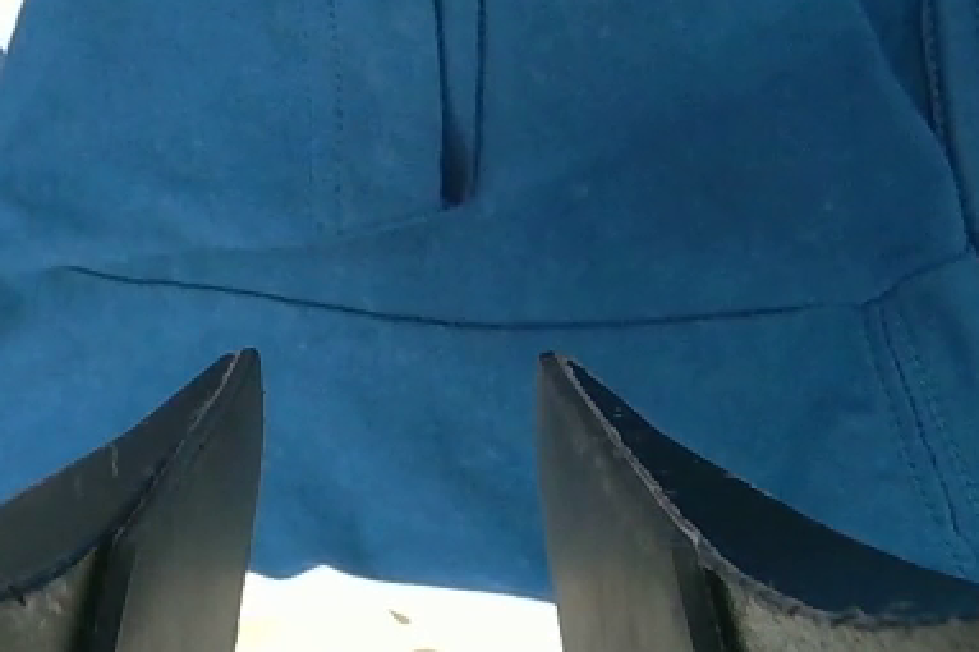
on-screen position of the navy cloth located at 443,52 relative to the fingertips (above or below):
above
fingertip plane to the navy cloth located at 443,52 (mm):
55
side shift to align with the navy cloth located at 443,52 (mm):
right by 8
